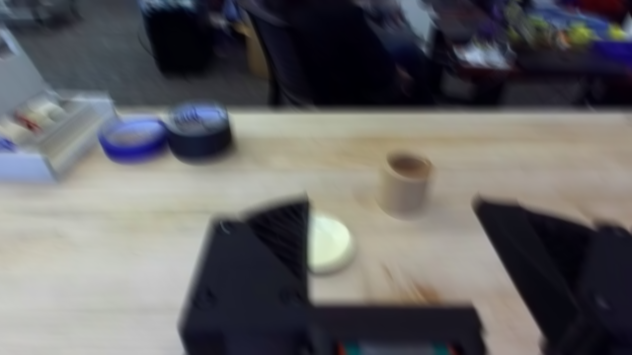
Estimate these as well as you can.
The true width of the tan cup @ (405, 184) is 2.2 inches.
